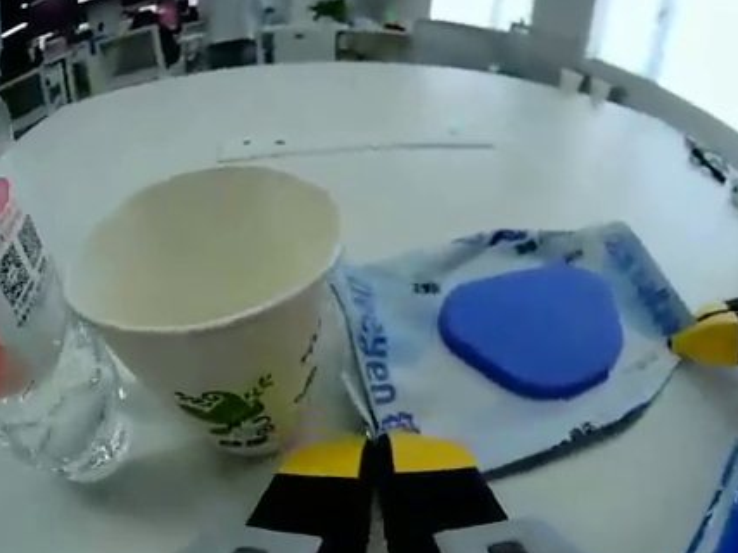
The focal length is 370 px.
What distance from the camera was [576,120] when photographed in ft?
2.005

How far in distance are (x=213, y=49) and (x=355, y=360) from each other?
2.688 metres

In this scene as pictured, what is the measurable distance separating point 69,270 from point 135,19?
291.7 cm

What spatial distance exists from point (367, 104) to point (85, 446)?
49.1 cm

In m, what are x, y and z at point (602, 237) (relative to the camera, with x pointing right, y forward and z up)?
(0.157, 0.210, 0.026)

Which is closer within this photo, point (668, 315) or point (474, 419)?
point (474, 419)

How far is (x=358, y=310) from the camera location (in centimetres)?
15.9

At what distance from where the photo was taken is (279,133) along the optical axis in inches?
14.09

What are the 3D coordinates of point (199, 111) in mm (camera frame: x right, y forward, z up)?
(-233, 432, 229)

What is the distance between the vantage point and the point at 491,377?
143mm

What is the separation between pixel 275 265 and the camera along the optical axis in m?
0.113

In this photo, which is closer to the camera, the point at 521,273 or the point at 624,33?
the point at 521,273

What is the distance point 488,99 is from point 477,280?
1.835ft

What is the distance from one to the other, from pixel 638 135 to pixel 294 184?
951 mm

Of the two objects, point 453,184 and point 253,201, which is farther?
point 453,184

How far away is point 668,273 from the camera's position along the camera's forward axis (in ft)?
0.758

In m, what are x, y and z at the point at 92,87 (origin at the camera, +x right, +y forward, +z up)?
(-3.307, 3.024, 2.296)

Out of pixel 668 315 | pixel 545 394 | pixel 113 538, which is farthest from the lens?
pixel 668 315

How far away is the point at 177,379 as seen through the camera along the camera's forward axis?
72 mm

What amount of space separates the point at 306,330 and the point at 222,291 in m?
0.048

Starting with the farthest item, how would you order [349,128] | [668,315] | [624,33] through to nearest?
[624,33] → [349,128] → [668,315]

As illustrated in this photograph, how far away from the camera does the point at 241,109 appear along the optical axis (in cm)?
43.0

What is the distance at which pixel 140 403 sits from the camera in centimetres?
12.5
